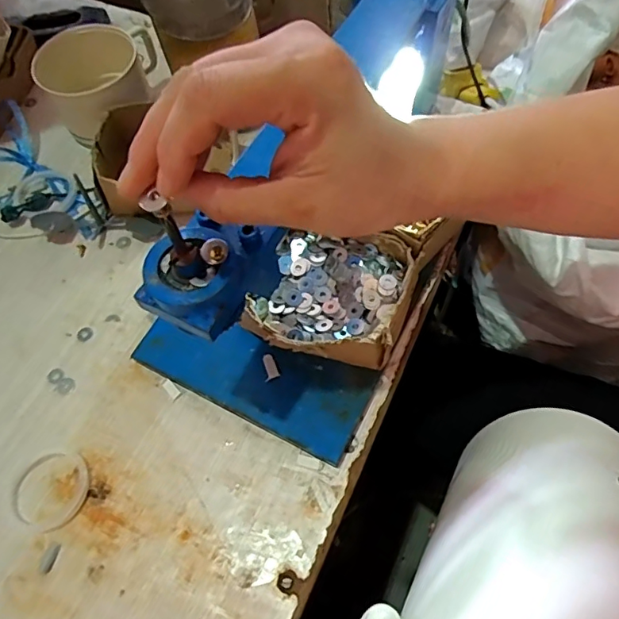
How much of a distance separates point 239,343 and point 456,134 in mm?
259

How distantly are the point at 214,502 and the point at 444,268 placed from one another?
286 mm

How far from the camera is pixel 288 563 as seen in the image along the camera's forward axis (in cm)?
36.4

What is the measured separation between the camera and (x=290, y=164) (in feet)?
0.686

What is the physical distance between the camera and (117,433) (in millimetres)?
416

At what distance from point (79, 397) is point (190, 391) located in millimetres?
96

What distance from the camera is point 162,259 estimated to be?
0.267 metres

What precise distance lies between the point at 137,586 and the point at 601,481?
33.5 centimetres

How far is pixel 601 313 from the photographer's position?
49.4 centimetres

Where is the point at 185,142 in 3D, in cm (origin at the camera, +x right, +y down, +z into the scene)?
(-4.5, -6.1, 18.5)

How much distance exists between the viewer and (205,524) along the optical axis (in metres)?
0.380

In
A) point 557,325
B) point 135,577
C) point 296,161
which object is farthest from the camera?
point 557,325

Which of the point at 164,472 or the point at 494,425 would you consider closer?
the point at 164,472

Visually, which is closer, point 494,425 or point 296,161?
point 296,161

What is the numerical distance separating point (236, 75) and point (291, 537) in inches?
12.50

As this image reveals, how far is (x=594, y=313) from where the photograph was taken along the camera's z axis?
1.638 feet

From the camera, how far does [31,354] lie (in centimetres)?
45.6

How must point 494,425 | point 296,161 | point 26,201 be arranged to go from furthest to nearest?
1. point 26,201
2. point 494,425
3. point 296,161

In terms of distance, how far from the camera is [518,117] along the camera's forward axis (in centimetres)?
26.3

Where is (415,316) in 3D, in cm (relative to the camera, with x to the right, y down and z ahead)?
(9.4, 0.6, 45.0)

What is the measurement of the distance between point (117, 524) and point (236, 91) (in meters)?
0.339

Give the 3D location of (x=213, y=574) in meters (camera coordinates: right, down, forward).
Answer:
(-0.069, 0.191, 0.363)

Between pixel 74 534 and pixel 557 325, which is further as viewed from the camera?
pixel 557 325
